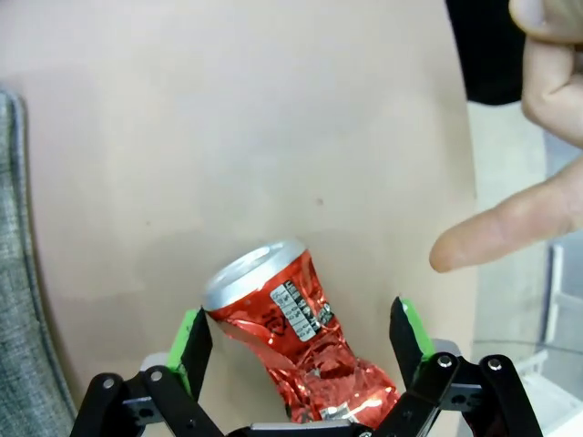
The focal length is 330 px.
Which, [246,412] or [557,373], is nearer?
[246,412]

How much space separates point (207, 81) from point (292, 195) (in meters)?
0.072

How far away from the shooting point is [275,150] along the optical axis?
15.9cm

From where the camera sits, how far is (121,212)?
154 mm

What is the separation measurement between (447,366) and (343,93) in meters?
0.134

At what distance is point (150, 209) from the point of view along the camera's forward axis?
0.509 feet

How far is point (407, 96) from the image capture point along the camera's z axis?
0.163 metres

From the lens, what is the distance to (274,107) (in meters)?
0.157

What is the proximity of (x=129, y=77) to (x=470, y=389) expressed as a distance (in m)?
0.200

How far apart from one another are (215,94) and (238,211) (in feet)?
0.197

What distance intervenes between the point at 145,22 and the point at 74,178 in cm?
9.4

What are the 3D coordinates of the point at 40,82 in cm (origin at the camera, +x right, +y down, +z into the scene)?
(-14.5, -8.4, 14.1)

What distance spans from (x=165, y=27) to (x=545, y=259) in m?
1.618

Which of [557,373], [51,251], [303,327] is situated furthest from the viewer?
[557,373]

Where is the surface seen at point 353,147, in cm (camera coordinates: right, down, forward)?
(3.3, -3.9, 16.3)

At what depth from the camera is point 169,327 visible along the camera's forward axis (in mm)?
161

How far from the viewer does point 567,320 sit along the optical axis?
1.106 metres

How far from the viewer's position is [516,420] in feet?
0.206

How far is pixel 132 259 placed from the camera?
6.15 inches

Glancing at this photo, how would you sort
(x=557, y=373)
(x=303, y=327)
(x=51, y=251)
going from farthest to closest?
(x=557, y=373) > (x=51, y=251) > (x=303, y=327)

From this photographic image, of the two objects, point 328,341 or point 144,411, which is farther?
point 328,341

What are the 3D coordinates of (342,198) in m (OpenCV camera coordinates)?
(0.027, -0.014, 0.164)

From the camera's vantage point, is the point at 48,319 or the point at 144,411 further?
the point at 48,319
